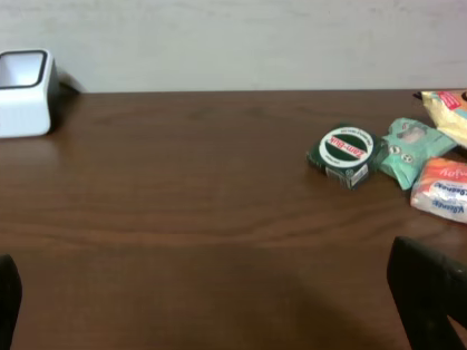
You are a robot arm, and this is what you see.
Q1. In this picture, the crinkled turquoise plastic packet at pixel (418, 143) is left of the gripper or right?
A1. right

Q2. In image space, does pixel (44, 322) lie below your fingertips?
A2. yes

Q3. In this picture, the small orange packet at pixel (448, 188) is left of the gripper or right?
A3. right

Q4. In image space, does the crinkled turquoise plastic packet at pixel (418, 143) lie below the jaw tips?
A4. no

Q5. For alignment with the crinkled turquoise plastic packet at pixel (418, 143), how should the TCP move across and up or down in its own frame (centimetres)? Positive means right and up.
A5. 25.3, -9.4

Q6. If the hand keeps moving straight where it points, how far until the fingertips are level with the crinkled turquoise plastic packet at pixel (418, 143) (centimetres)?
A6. 30.4

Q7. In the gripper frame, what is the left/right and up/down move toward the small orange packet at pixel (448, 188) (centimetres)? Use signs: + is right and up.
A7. 24.0, -10.5

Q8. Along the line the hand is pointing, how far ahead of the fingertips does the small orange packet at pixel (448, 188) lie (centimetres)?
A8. 22.3

